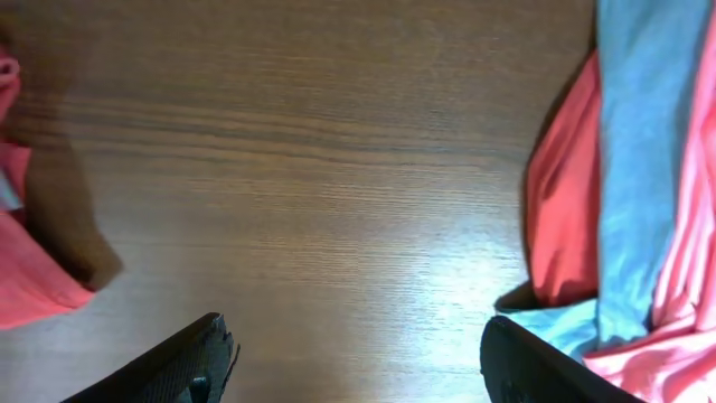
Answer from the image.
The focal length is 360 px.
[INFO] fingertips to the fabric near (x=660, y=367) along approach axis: 128 millimeters
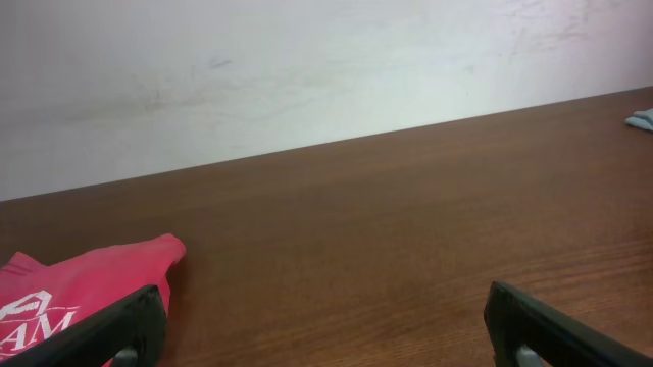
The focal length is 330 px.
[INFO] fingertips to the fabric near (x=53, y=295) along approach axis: 145 millimeters
